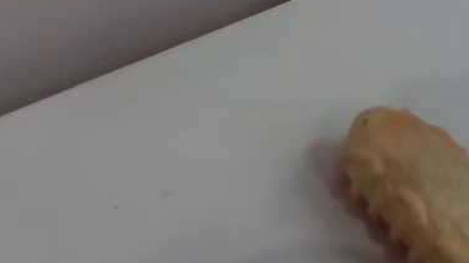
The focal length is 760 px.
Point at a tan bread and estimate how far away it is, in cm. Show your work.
Location: (440, 203)
Edge pixels: (386, 221), (457, 144)
Size in pixels = √((457 - 386)² + (221 - 144)²) = 105 px
True size ≈ 5.1 cm
Distance from the camera = focal length · true size / size in pixels = 760 · 5.1 / 105 = 36.9 cm
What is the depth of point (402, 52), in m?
0.46
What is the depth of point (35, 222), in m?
0.35
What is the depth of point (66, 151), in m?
0.38
